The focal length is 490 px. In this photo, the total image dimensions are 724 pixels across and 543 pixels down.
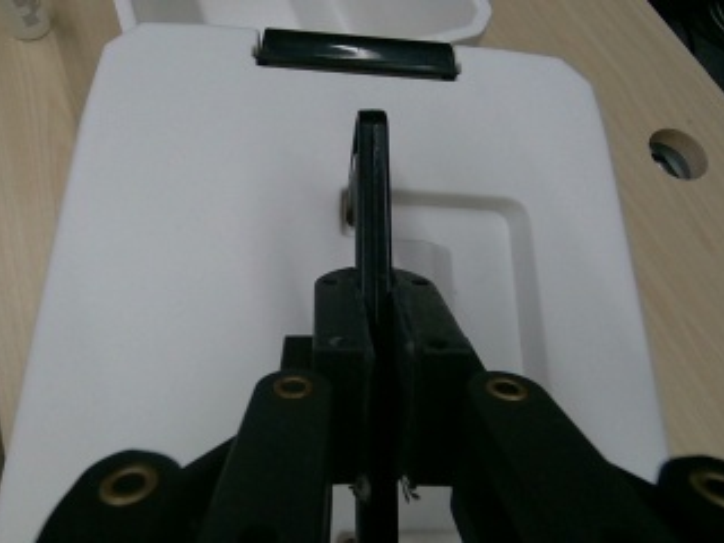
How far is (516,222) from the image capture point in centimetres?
14.7

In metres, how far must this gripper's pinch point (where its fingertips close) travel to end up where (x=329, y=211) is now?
0.027

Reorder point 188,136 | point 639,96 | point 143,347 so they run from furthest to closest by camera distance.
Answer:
1. point 639,96
2. point 188,136
3. point 143,347

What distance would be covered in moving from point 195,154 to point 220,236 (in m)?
0.026

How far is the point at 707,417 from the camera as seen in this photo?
336mm

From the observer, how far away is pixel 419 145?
14.6 cm

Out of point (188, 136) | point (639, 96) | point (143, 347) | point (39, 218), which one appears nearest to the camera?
point (143, 347)

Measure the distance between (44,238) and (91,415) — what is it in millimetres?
260

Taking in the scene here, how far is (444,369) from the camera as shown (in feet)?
0.235

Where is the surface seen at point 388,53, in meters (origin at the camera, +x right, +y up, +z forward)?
(0.007, 0.065, 0.147)

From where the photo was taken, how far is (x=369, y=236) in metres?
0.093

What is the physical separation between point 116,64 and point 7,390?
22.5cm

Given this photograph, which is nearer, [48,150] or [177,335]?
[177,335]

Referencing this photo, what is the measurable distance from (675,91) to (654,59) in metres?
0.036

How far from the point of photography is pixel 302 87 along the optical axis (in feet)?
0.476

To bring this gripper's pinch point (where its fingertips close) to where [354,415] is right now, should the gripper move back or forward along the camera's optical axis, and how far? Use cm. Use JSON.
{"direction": "back", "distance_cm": 4.0}

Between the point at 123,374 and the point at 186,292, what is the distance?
0.022m

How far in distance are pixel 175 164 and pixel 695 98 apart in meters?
0.485

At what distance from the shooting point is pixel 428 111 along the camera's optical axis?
0.153m

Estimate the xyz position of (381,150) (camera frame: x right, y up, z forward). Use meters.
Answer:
(0.004, 0.024, 0.097)

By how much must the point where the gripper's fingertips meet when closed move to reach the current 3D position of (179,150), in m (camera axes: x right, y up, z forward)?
(-0.047, 0.038, 0.012)

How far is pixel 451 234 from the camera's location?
144mm

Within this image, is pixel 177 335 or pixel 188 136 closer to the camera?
pixel 177 335

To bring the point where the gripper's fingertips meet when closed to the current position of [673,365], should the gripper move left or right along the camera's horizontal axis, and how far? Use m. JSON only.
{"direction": "right", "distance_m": 0.208}

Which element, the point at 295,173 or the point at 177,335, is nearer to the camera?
the point at 177,335

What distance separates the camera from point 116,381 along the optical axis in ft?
0.314

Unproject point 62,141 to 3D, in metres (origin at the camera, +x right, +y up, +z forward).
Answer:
(-0.210, 0.091, 0.326)
